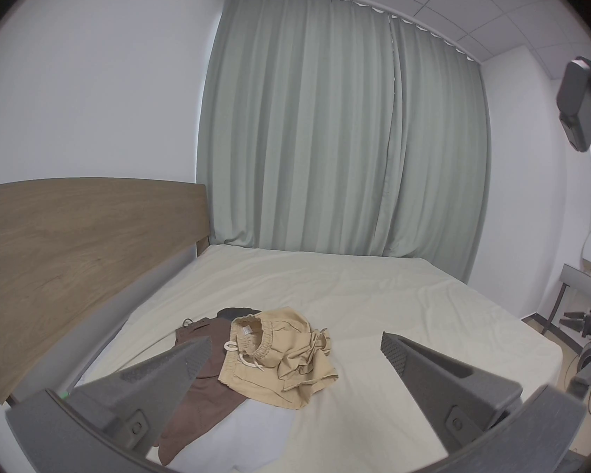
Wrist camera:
I wonder if the point at x=269, y=374 is further away from the camera than the point at x=281, y=326. Return a boolean. false
How far is the point at x=396, y=168 from me, looking through this camera? about 52.0 inches
How far back from the lens is the point at x=246, y=116? about 46.3 inches
Could you check which is nearer to the camera, the point at x=270, y=200 or the point at x=232, y=261? the point at x=232, y=261
From the camera, how far is the point at x=349, y=282? about 38.5 inches
Estimate the true distance between the point at x=232, y=261 and the point at x=270, y=200. about 22.1 inches
How far do you reckon the point at x=246, y=116 is from the point at x=281, y=326? about 54.3 inches
